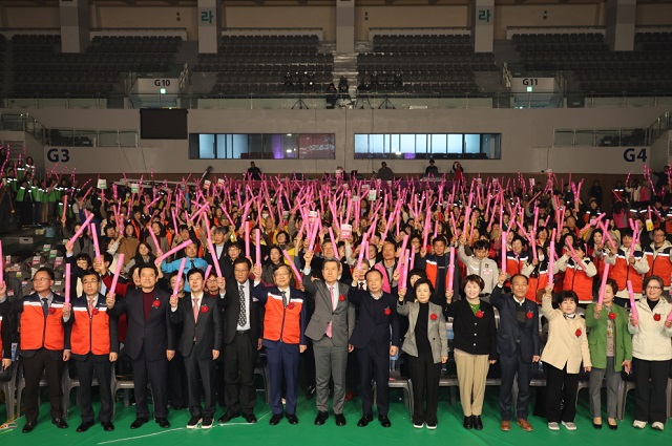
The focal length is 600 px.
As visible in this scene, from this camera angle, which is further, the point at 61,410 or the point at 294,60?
the point at 294,60

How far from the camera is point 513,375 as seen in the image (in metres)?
5.68

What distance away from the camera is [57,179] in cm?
1545

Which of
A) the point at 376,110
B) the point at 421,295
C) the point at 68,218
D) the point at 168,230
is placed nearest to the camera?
the point at 421,295

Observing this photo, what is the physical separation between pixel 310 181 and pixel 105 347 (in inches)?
514

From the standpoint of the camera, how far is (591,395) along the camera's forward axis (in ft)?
18.9

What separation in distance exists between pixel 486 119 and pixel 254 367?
16928 millimetres

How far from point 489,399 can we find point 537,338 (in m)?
1.11

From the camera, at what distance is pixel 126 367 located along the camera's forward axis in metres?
6.42

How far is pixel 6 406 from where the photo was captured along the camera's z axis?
5.74 m

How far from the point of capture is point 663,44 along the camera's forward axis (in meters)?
24.8

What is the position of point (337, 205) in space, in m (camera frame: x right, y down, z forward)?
(0.03, -0.39, 13.02)

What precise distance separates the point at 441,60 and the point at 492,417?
69.3 ft

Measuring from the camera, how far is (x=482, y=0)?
2566 centimetres

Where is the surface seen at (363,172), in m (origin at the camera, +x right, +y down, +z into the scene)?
(1.00, -1.82, 21.52)

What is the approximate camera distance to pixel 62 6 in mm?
25609

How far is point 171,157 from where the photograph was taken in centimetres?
2159

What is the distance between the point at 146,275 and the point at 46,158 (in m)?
17.4

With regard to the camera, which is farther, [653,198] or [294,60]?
[294,60]

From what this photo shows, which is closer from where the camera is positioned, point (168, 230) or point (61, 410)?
point (61, 410)

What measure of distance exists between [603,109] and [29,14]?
24757 millimetres

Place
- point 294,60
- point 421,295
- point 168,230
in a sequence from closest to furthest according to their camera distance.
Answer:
1. point 421,295
2. point 168,230
3. point 294,60

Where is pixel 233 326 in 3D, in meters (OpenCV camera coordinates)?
(-0.98, 1.00, 5.74)
